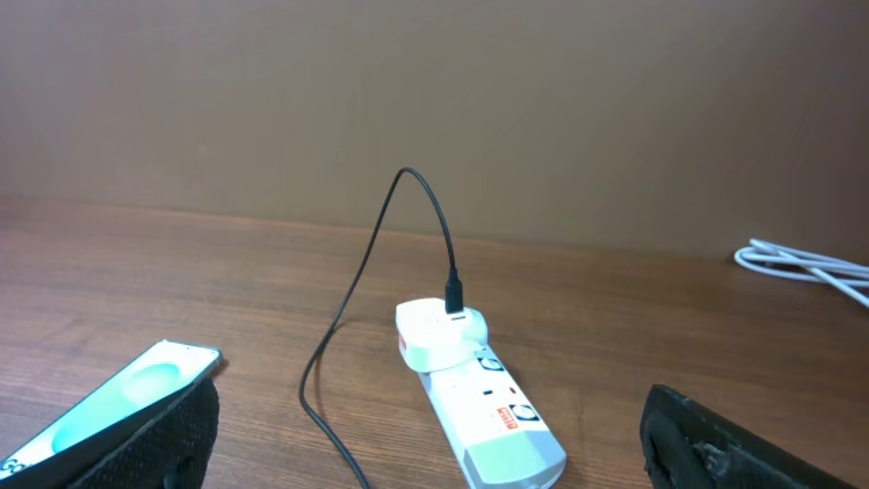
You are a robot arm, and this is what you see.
sideways move to the white power strip located at (511, 455) (cm) = 5.0 right
TCP to the white power strip located at (511, 455) along tool axis (cm) = 12.6
wrist cam up-down from the gripper's centerline to the white power strip located at (511, 455) (cm) = 16.7 down
